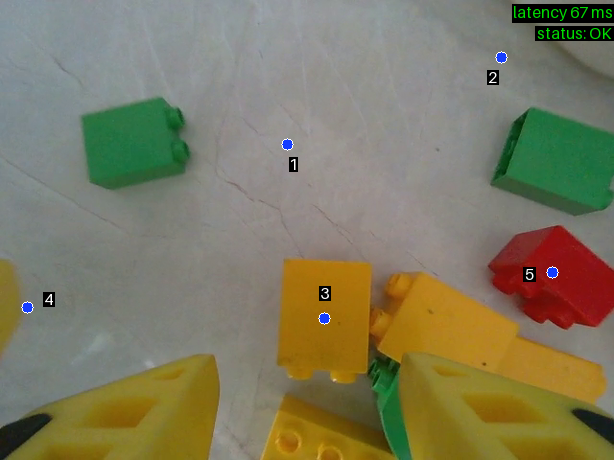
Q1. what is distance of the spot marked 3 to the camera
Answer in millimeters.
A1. 133

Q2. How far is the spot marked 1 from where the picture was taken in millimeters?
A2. 173

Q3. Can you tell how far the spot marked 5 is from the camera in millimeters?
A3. 129

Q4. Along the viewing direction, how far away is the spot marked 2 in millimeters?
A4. 170

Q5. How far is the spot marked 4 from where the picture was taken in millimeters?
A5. 174

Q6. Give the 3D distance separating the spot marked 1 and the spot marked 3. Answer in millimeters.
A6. 83

